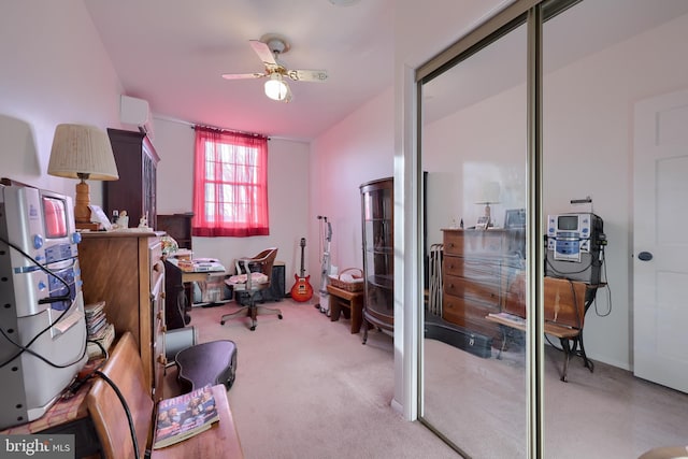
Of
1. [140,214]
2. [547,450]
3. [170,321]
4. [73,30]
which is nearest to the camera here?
[547,450]

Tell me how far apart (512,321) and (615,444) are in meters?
0.71

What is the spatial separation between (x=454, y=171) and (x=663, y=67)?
117 centimetres

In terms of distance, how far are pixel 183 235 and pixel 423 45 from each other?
12.7ft

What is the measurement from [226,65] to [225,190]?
7.20 feet

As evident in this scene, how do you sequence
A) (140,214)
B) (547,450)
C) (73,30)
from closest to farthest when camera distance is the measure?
(547,450)
(73,30)
(140,214)

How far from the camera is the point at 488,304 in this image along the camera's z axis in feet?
7.19

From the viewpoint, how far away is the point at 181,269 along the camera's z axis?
2.95 meters

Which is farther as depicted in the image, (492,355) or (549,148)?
(492,355)

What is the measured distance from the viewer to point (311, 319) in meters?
3.82

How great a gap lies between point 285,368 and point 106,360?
173 cm

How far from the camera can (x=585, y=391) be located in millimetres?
1726

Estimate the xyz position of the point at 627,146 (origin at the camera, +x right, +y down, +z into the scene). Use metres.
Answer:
(1.63, -0.47, 1.70)

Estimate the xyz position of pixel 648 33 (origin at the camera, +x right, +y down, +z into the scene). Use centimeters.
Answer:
(156, -100, 151)

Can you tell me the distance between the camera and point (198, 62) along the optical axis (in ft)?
9.08

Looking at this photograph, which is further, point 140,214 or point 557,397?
point 140,214

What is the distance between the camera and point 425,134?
1931mm

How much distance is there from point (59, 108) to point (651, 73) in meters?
3.24

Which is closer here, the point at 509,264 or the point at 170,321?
the point at 509,264

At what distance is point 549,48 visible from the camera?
54.6 inches

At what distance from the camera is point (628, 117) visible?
1.69 meters

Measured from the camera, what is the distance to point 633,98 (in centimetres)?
166

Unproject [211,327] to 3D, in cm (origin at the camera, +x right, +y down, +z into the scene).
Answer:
(-158, 116, 352)
